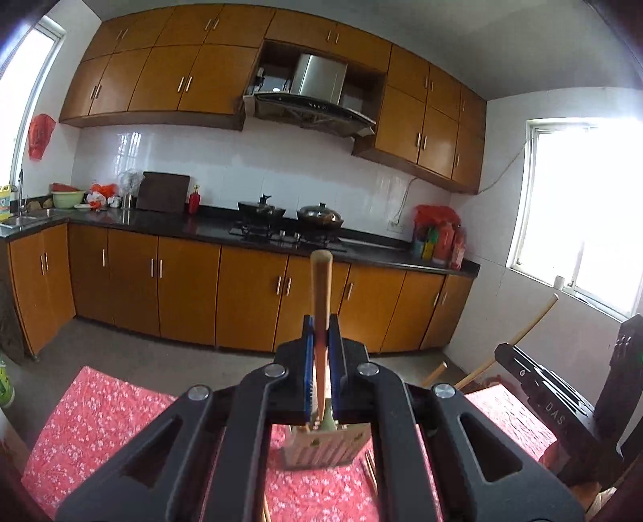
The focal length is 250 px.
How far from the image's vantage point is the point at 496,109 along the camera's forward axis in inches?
58.69

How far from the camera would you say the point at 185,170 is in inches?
61.55

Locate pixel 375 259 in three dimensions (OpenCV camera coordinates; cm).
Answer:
(34.9, -1.8, 154.5)

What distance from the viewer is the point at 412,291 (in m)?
1.64

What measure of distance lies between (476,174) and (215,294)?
2.24m

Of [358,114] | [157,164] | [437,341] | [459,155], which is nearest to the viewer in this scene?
[358,114]

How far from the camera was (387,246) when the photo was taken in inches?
82.36

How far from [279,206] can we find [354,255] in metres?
0.71

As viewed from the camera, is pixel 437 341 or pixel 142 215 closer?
pixel 142 215

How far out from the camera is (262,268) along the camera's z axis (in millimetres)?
1342

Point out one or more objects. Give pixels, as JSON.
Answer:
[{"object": "chopstick", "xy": [320, 289]}]

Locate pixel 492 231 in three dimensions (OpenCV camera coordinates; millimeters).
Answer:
(1407, -248, 1662)

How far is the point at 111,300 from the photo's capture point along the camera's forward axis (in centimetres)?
114.2

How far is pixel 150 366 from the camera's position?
109.1 centimetres

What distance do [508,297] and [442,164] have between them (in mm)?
1143

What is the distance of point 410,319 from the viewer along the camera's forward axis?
5.623ft

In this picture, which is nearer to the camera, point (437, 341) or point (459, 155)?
point (459, 155)

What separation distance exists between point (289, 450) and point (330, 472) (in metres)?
0.10
